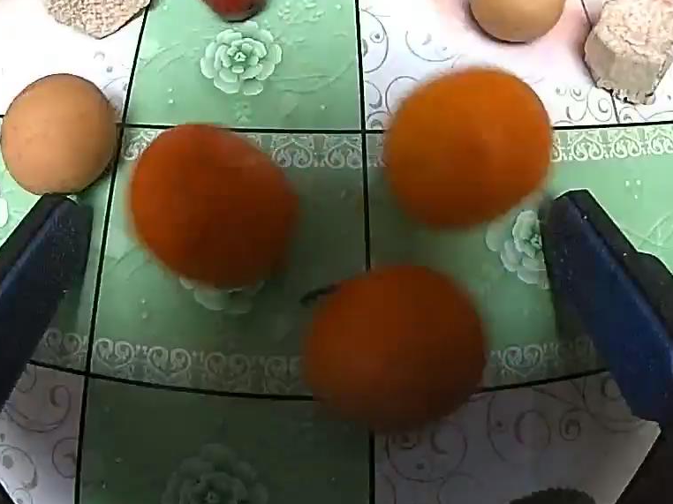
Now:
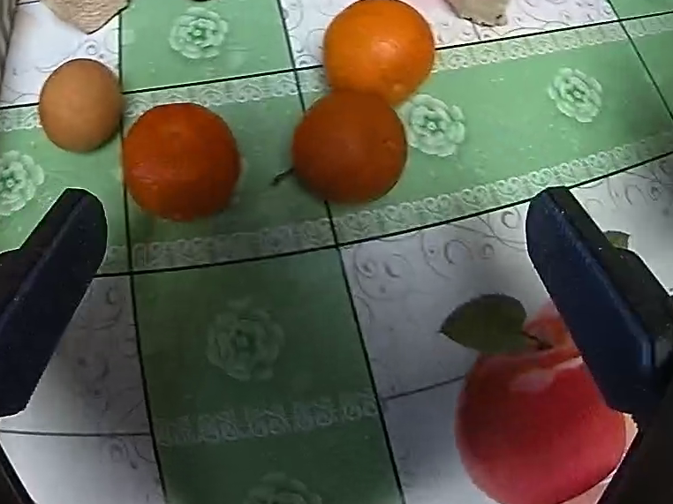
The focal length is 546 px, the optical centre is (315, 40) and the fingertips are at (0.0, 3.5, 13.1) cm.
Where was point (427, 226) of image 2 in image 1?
[500, 387]
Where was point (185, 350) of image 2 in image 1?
[134, 490]
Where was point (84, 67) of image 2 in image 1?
[67, 86]
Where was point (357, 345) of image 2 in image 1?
out of view
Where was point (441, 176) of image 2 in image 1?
[536, 317]
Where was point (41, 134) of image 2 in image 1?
[2, 163]
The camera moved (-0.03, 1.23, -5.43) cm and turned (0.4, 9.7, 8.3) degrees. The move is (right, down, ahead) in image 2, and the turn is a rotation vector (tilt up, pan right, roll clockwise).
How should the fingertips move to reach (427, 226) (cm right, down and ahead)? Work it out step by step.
Same point in image 1: (500, 387)
Lens distortion: too large to triangulate
Estimated depth ≈ 14.9 cm
Right of the camera ≈ 3.2 cm
Down from the camera ≈ 5.4 cm
Offset = (right, down, depth) - fingertips = (3.2, 5.4, 14.9) - (0.0, 3.5, 13.1) = (3.2, 1.9, 1.8) cm
Is that point where the fingertips would close? no
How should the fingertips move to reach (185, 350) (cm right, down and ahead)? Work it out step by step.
Same point in image 1: (134, 490)
Lens distortion: too large to triangulate
Estimated depth ≈ 12.3 cm
Right of the camera ≈ -3.4 cm
Down from the camera ≈ 8.1 cm
Offset = (right, down, depth) - fingertips = (-3.4, 8.1, 12.3) - (0.0, 3.5, 13.1) = (-3.4, 4.6, -0.8) cm
Is that point where the fingertips would close? no
